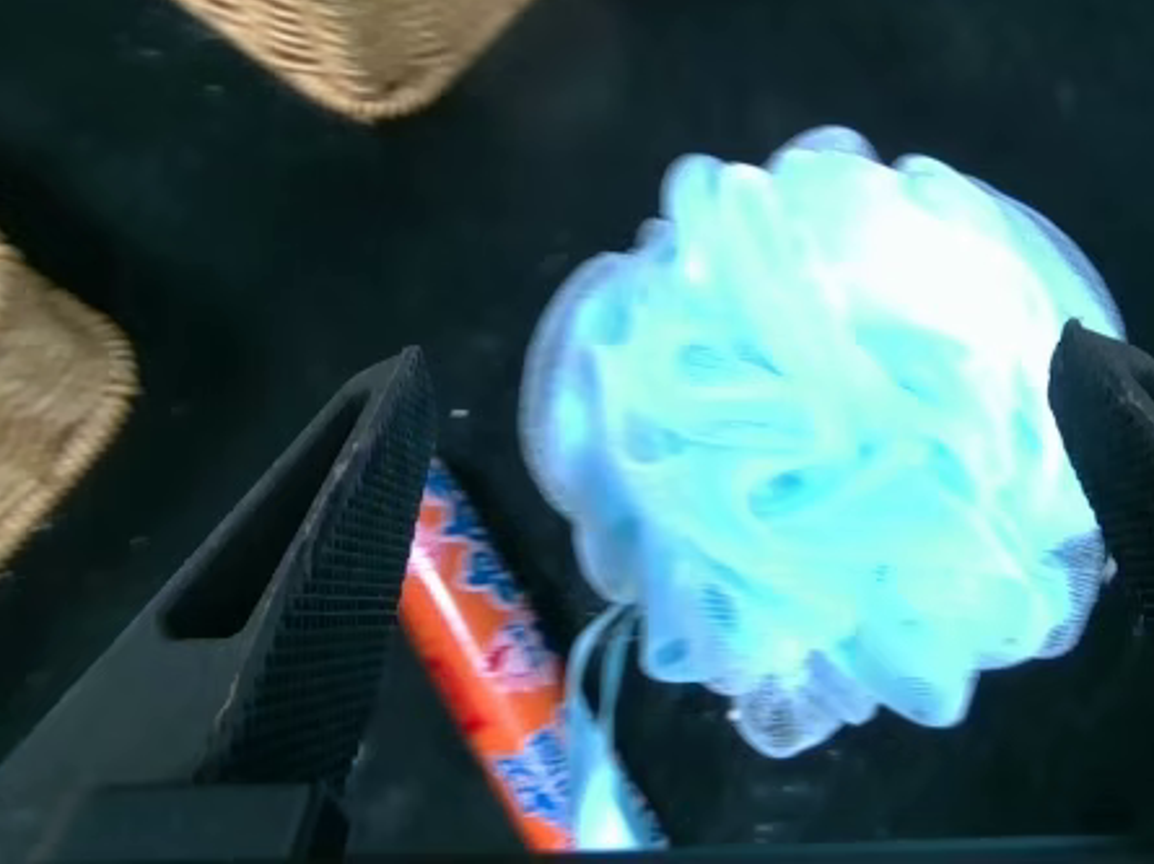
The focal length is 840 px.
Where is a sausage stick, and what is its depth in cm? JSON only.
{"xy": [483, 683], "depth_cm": 20.2}
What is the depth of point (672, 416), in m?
0.181
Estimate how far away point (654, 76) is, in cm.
28.6
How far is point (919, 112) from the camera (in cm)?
29.8
